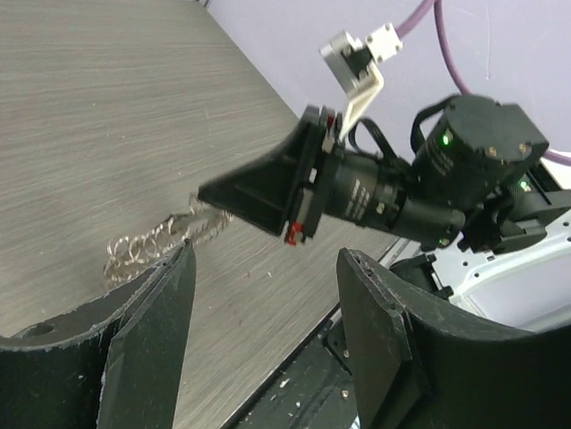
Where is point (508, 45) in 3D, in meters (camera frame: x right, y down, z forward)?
(0.364, -0.275, 0.642)

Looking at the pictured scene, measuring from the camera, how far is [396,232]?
307 millimetres

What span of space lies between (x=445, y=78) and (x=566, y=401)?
0.755 meters

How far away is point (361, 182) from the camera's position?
0.953 ft

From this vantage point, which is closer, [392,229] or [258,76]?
[392,229]

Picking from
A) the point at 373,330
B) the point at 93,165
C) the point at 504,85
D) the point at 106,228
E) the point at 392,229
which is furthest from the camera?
the point at 504,85

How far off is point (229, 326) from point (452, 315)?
41.6 centimetres

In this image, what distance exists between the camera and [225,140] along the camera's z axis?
2.187 feet

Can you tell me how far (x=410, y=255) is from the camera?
2.593 feet

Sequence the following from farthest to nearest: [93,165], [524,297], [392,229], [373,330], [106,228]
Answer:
[524,297] → [93,165] → [106,228] → [392,229] → [373,330]

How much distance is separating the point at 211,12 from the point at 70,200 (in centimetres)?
67.0

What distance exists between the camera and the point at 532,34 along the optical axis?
620 mm

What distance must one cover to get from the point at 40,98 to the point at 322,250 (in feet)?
1.495

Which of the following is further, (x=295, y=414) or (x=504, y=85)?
(x=504, y=85)

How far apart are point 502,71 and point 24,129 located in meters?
0.717

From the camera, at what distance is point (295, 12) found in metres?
0.815

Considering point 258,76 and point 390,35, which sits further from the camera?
point 258,76

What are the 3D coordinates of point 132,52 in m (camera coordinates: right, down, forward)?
(-0.259, -0.275, 0.659)

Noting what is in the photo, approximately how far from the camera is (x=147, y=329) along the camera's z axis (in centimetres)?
9.0

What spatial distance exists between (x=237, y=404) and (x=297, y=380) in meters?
0.089

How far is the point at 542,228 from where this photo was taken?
0.998 ft

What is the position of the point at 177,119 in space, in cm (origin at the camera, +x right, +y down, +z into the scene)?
(-17.4, -15.3, 62.9)

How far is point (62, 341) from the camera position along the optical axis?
2.48 inches
